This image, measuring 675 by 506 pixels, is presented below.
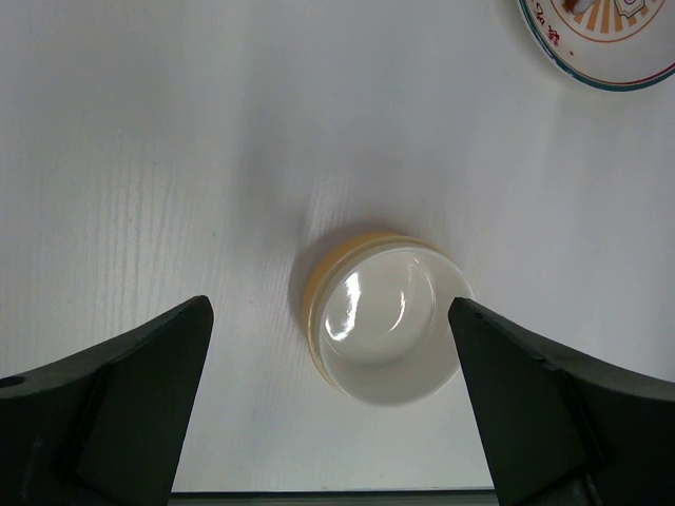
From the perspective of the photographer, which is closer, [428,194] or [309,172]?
[309,172]

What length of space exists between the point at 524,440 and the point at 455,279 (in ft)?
0.60

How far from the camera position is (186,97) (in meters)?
0.26

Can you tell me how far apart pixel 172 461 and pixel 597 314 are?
1.243 feet

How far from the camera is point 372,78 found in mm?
281

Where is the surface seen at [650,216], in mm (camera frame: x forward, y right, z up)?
(363, 278, 36)

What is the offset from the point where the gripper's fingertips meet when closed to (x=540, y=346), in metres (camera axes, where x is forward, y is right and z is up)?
(-0.051, 0.050, -0.002)

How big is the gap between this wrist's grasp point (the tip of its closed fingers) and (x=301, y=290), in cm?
15.0

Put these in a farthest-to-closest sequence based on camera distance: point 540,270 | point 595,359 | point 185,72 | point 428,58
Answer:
point 540,270 → point 428,58 → point 185,72 → point 595,359

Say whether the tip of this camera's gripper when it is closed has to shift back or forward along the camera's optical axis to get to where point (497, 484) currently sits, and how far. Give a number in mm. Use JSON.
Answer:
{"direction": "back", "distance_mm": 38}

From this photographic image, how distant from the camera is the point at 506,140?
0.32 metres

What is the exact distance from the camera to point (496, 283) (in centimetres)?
33.6

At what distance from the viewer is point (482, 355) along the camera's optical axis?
0.12 m

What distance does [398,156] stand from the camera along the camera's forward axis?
0.30 m

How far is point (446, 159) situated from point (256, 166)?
0.457 feet

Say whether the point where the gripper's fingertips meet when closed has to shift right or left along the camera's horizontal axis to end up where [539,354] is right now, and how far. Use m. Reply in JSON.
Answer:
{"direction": "right", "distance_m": 0.047}

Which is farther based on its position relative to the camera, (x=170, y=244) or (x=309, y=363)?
(x=309, y=363)

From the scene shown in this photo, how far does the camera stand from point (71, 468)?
71 millimetres

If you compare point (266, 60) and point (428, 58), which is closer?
point (266, 60)

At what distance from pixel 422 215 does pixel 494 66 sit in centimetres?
12.1

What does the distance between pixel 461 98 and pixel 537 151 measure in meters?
0.08

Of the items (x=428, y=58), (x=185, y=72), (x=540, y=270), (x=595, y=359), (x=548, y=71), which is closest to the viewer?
(x=595, y=359)

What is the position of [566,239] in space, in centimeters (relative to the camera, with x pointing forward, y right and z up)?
(34.5, 19.3, 1.4)

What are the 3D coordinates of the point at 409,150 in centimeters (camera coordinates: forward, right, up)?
(29.7, 5.1, 7.7)

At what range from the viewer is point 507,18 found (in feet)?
0.97

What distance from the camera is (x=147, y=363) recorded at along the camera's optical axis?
9.8 centimetres

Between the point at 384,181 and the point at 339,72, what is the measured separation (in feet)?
0.26
